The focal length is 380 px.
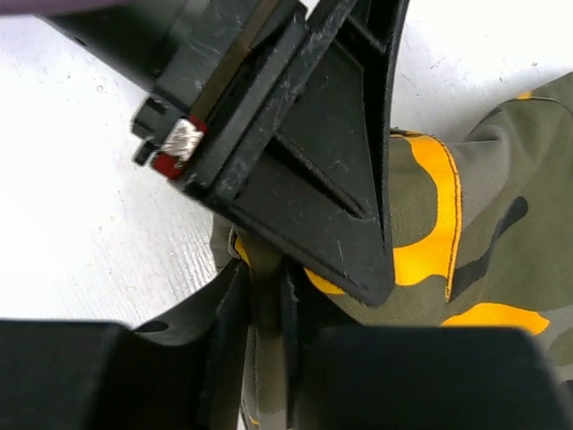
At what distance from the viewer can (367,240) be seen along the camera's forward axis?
4.85 inches

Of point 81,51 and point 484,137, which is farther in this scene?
point 81,51

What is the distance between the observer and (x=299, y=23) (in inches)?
3.47

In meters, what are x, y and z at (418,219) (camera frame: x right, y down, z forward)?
(0.052, 0.002, 0.149)

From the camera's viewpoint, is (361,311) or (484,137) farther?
(484,137)

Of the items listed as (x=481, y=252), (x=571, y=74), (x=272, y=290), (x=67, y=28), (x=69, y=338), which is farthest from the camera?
(x=571, y=74)

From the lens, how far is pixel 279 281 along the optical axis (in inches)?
4.90

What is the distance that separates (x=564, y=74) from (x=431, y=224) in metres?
0.161

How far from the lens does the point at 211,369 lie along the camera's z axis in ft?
0.200

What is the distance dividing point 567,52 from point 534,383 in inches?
10.66

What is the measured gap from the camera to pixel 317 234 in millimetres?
111

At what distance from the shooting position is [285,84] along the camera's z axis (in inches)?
3.49

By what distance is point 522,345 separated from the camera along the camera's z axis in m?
0.034

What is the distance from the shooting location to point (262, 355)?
0.436 ft

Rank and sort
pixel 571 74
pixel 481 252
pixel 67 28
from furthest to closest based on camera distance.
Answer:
1. pixel 571 74
2. pixel 481 252
3. pixel 67 28

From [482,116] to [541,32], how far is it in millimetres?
61

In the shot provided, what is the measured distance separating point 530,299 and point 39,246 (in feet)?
0.986

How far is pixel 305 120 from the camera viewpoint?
102mm

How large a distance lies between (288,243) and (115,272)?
0.182 m

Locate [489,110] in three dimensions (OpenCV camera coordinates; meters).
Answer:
(0.124, -0.064, 0.231)

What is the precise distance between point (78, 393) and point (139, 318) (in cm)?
23.5

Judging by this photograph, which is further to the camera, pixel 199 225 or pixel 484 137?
pixel 199 225

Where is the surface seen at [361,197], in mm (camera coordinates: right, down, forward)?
(23, -5, 118)
